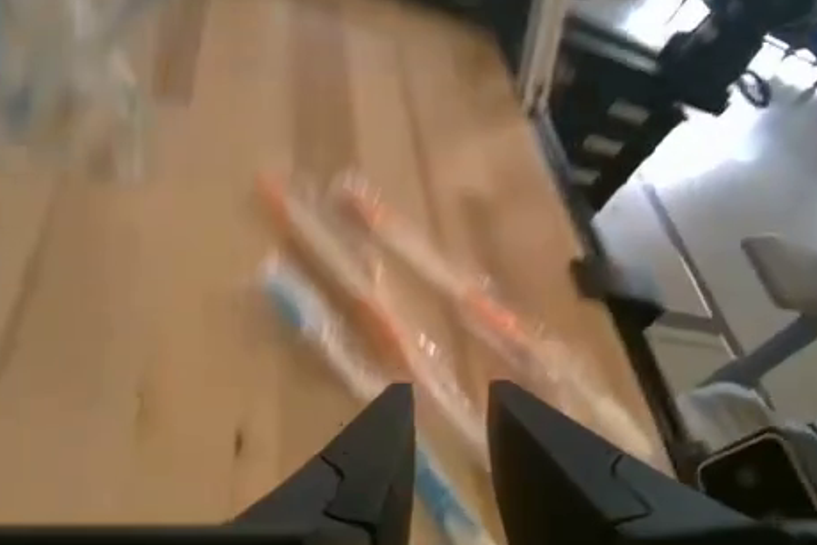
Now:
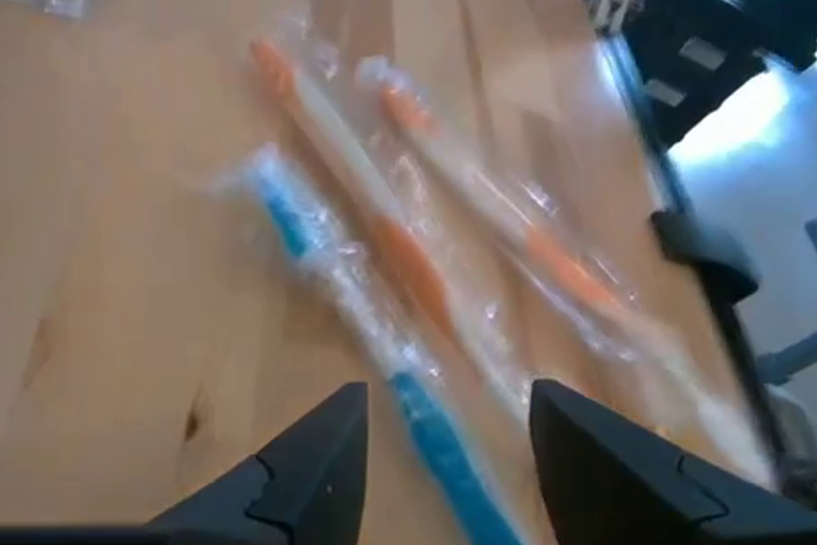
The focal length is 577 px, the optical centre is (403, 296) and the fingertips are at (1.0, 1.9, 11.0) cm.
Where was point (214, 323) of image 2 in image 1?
[245, 381]
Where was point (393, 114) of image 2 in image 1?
[359, 214]
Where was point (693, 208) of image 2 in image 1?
[608, 252]
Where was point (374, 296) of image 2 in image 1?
[351, 351]
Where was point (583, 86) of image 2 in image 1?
[512, 164]
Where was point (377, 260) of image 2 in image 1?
[352, 325]
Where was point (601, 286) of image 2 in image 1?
[523, 325]
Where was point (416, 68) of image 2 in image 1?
[375, 173]
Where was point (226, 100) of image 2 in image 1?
[239, 225]
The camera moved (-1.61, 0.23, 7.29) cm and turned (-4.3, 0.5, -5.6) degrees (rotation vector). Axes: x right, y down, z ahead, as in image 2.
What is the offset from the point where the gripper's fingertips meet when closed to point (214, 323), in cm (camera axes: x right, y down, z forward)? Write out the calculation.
Same point in image 1: (245, 381)
Lens distortion: small
Without the rotation = (245, 381) rotated by (4.3, -0.5, 5.6) degrees = (235, 321)
Shift in x = 235 − 214 = 21 px
Pixels from centre = 235 − 403 = -168 px
Depth = (focal length × move right − pixels from centre × move ahead) ÷ shift = (577 × (-1.61) − (-168) × 7.29) ÷ 21 = (-928.97 − (-1224.72)) ÷ 21 = 295.75 ÷ 21 = 14.1 cm
Right of the camera = (x − centre x) × depth ÷ focal length = (214 − 403) × 14.1 ÷ 577 = -4.6 cm
Down from the camera = (y − centre y) × depth ÷ focal length = (323 − 296) × 14.1 ÷ 577 = 0.7 cm
From the fingertips = (right, down, depth) − fingertips = (-4.6, 0.7, 14.1) − (1.0, 1.9, 11.0) = (-5.6, -1.2, 3.1) cm
Would closing now pinch that exact spot? no
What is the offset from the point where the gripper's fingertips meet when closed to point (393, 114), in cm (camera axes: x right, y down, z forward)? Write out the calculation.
Same point in image 1: (359, 214)
Lens distortion: small
Without the rotation = (359, 214) rotated by (4.3, -0.5, 5.6) degrees = (364, 165)
Shift in y = 165 − 114 = 51 px
Pixels from centre = 165 − 296 = -131 px
Depth = (focal length × move down − pixels from centre × move ahead) ÷ shift = (577 × 0.23 − (-131) × 7.29) ÷ 51 = (132.71 − (-954.99)) ÷ 51 = 1087.7 ÷ 51 = 21.3 cm
Right of the camera = (x − centre x) × depth ÷ focal length = (393 − 403) × 21.3 ÷ 577 = -0.4 cm
Down from the camera = (y − centre y) × depth ÷ focal length = (114 − 296) × 21.3 ÷ 577 = -6.7 cm
From the fingertips = (right, down, depth) − fingertips = (-0.4, -6.7, 21.3) − (1.0, 1.9, 11.0) = (-1.4, -8.6, 10.3) cm
Would closing now pinch that exact spot? no
